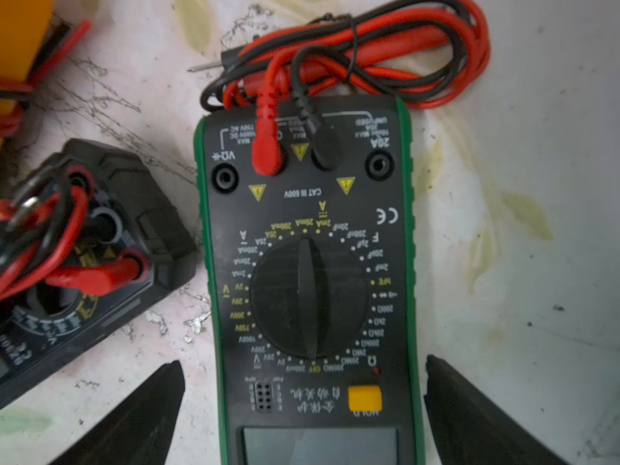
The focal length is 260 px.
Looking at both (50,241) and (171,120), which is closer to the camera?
(50,241)

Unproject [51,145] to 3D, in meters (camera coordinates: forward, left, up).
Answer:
(0.119, 0.125, 0.039)

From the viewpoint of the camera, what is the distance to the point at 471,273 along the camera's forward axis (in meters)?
0.122

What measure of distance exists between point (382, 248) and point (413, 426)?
6.7cm

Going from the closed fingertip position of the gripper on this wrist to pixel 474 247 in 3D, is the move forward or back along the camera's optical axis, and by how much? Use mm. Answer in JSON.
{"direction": "forward", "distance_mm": 25}

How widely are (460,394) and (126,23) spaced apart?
0.610 ft

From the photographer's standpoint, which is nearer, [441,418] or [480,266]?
[441,418]

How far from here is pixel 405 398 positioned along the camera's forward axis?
0.101 meters

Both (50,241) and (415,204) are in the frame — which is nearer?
(50,241)

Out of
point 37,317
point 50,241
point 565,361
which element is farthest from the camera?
point 565,361

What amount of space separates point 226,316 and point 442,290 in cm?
9.7

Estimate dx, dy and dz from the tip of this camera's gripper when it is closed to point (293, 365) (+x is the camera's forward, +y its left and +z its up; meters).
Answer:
(0.005, 0.003, 0.002)

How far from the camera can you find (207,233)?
9.6 centimetres

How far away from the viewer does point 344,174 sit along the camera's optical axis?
0.092 meters

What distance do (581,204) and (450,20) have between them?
91mm

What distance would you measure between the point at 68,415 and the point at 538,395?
24.2 centimetres

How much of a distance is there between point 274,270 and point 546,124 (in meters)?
0.126

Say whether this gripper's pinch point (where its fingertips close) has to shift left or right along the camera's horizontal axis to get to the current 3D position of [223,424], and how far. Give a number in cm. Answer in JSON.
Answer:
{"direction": "left", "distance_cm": 3.2}

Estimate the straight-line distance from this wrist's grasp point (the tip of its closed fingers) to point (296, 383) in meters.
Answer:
0.008

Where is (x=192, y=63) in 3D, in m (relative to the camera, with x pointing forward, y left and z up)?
(0.114, 0.053, 0.071)

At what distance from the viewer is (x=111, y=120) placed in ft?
0.385

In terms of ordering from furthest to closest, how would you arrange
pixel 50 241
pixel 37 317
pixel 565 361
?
pixel 565 361 → pixel 37 317 → pixel 50 241

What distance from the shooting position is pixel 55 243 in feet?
0.242

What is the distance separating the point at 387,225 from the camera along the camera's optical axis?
0.093 meters

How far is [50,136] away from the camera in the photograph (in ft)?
0.389

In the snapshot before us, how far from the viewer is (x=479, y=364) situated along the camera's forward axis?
12.7cm

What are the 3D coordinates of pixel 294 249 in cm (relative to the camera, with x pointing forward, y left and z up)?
(9.5, 0.6, -0.6)
